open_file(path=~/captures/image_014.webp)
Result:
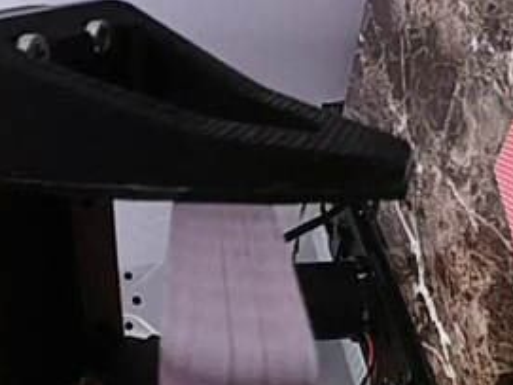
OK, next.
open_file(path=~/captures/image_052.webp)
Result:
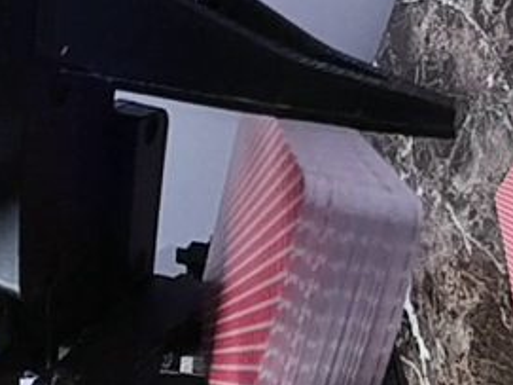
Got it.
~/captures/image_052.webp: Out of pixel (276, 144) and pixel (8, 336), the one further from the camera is pixel (8, 336).
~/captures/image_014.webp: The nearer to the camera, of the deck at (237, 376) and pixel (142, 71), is the deck at (237, 376).
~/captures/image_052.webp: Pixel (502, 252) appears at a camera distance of 34.2 centimeters.
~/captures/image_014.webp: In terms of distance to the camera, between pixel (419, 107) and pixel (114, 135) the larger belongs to pixel (419, 107).
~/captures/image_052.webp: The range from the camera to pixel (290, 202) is 9.0 centimeters.
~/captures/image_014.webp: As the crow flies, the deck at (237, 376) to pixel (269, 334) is 0.6 centimeters.
